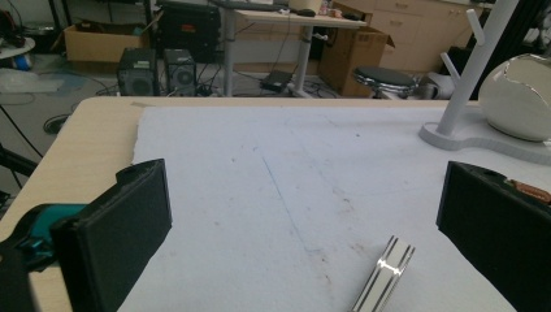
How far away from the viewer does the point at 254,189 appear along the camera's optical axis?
264 millimetres

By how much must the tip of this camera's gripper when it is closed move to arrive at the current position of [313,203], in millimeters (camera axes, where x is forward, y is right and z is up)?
(145, 25, -36)

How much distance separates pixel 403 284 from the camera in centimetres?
19.8

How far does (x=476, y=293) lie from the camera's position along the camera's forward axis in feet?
0.65

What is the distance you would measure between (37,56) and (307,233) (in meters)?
3.08

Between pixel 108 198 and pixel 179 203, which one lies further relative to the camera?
pixel 179 203

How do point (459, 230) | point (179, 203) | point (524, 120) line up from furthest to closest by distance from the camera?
point (524, 120)
point (179, 203)
point (459, 230)

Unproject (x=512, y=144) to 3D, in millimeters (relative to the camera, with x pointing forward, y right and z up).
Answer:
(389, 330, 15)

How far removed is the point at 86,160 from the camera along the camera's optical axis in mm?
300

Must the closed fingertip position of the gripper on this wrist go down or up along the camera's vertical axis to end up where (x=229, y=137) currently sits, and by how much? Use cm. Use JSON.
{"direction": "up", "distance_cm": 3.0}

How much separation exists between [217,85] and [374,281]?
2101 mm

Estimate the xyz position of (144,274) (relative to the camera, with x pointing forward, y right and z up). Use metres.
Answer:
(0.180, -0.084, -0.076)

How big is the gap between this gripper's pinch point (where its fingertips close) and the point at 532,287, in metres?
0.07

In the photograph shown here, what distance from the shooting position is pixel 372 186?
0.29 metres

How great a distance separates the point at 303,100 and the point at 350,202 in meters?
0.26

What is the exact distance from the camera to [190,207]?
0.771 feet

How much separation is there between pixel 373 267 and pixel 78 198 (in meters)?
0.26

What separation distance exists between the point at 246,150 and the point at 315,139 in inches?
3.70

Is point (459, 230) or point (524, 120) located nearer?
point (459, 230)

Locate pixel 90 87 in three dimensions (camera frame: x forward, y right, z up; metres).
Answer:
(1.982, -1.312, 0.483)

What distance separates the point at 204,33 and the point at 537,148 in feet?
8.49

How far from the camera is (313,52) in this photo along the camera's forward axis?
267.7 centimetres

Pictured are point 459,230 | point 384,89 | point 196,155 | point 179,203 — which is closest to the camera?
point 459,230

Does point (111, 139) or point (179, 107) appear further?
point (179, 107)

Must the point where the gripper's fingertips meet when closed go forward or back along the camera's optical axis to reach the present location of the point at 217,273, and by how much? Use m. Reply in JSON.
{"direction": "forward", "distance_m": 0.074}

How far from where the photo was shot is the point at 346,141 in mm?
368

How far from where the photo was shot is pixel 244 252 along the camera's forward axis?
204 millimetres
